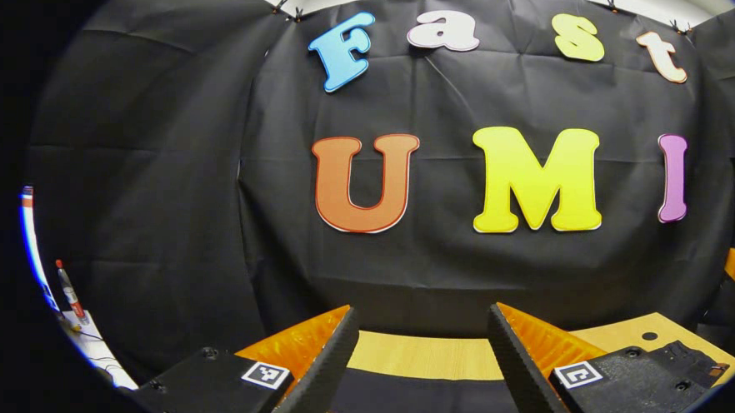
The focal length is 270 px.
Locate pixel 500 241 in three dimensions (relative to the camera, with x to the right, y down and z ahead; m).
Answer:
(0.303, 0.094, 0.555)

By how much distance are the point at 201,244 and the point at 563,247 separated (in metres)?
0.98

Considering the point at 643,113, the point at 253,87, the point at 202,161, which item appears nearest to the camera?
the point at 643,113

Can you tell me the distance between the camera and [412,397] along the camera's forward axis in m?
0.35

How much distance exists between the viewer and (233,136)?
2.547 feet

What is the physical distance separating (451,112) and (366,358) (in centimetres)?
68.8

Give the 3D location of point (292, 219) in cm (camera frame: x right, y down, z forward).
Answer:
(-22.0, 4.2, 76.1)

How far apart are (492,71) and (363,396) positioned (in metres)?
0.87

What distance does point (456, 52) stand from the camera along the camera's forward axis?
0.58 meters

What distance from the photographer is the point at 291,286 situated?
779mm

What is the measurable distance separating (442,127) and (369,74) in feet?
1.00

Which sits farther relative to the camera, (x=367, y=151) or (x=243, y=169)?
(x=243, y=169)

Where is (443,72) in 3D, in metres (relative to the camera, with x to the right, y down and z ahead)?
(0.181, -0.401, 0.598)

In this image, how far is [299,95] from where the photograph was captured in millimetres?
766

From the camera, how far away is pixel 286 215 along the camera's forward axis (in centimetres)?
76.5

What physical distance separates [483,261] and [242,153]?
2.663 feet

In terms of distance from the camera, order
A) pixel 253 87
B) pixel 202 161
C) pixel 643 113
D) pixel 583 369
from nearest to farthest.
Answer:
pixel 583 369, pixel 643 113, pixel 202 161, pixel 253 87

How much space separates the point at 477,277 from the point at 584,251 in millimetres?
285

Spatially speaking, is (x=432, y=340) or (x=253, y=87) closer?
(x=432, y=340)

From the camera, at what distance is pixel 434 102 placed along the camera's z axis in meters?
0.62

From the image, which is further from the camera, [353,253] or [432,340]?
[353,253]

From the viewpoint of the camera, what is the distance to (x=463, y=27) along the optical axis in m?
0.57

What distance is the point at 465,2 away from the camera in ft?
1.90
